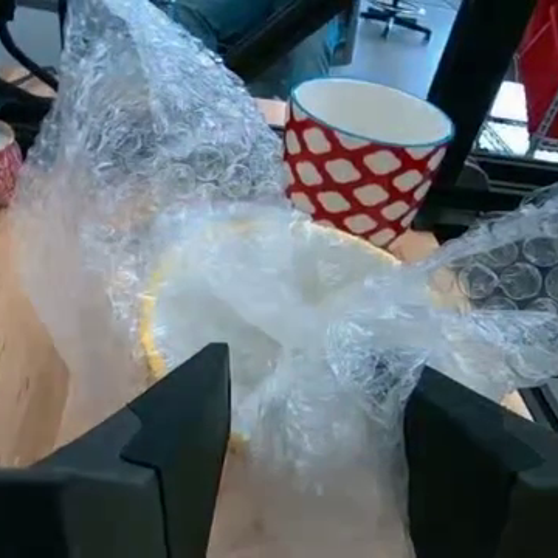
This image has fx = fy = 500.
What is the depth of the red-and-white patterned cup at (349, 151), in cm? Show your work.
Physical size ≈ 7.8 cm
Endpoints: (285, 124), (430, 185)
Apparent size = √((430 - 285)² + (185 - 124)²) = 157 px
Depth = focal length × physical size / apparent size = 500 × 7.8 / 157 = 24.8 cm
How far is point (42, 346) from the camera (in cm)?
23.4
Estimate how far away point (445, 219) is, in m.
0.372
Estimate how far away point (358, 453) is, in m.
0.091
